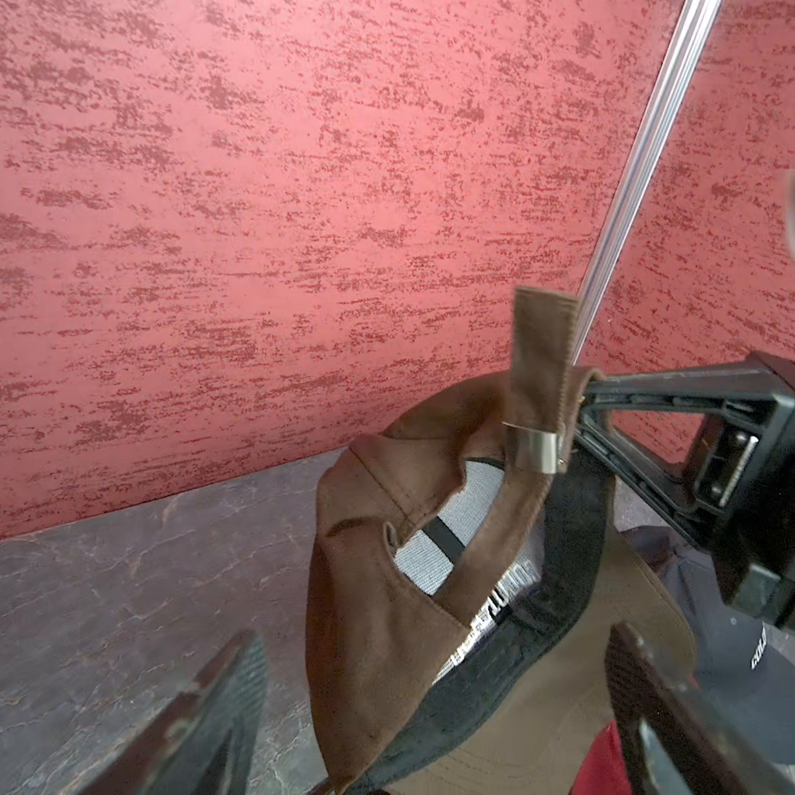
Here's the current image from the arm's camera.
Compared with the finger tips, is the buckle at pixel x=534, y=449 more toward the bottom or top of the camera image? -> top
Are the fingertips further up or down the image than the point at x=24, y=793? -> up
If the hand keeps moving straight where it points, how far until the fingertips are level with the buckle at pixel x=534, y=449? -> 6.9cm
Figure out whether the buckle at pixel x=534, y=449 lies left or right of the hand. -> right
